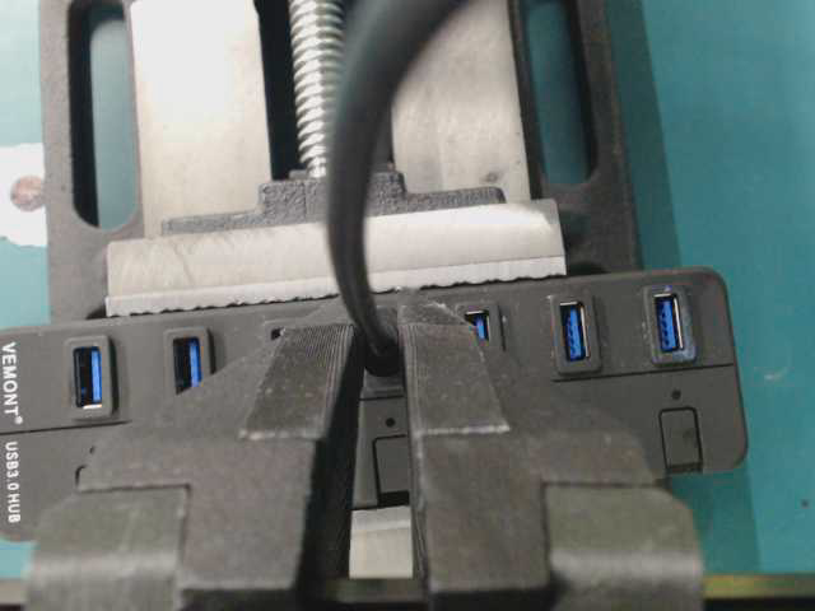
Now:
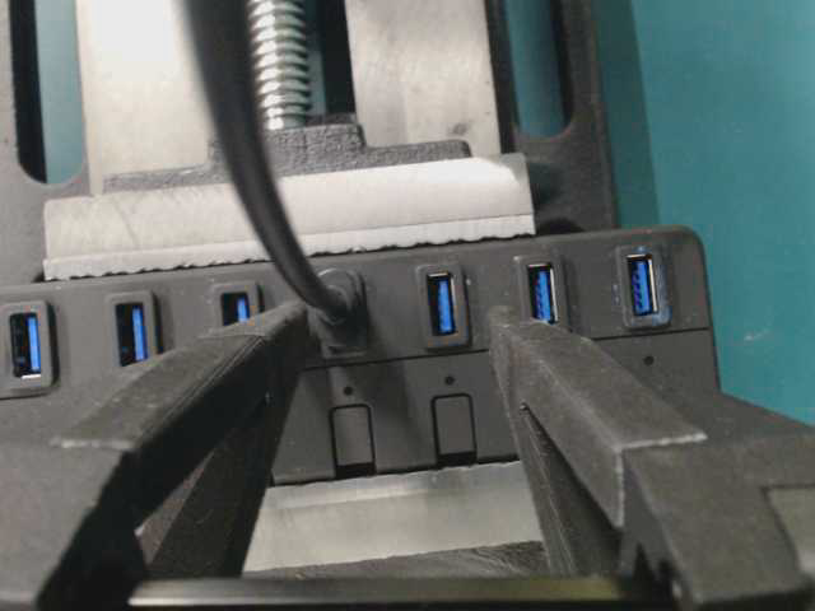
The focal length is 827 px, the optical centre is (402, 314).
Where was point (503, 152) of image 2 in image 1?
[533, 198]
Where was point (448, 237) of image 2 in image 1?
[485, 277]
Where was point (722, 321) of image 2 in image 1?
[743, 361]
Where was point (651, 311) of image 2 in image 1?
[677, 347]
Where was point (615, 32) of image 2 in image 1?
[636, 87]
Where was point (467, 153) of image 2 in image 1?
[502, 199]
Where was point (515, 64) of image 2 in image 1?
[541, 117]
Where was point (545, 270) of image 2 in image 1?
[576, 309]
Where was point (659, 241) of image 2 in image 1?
[684, 281]
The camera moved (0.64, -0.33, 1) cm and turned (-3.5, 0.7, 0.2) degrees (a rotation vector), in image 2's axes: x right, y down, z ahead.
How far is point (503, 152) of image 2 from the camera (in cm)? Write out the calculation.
Same point in image 1: (533, 198)
Lens distortion: small
Without the rotation = (533, 198) rotated by (3.5, -0.7, -0.2) degrees = (523, 146)
Parallax in x = 523 - 503 = 20 px
Pixels from centre = 523 - 402 = 121 px
Depth = (focal length × move right - pixels from centre × move ahead) / parallax = (827 × 0.64 - 121 × 1) / 20 = (529.28 - 121) / 20 = 408.28 / 20 = 20.4 cm
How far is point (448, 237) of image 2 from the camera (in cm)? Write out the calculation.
Same point in image 1: (485, 277)
Lens distortion: small
Without the rotation = (485, 277) rotated by (3.5, -0.7, -0.2) degrees = (475, 226)
Parallax in x = 475 - 448 = 27 px
Pixels from centre = 475 - 402 = 73 px
Depth = (focal length × move right - pixels from centre × move ahead) / parallax = (827 × 0.64 - 73 × 1) / 27 = (529.28 - 73) / 27 = 456.28 / 27 = 16.9 cm
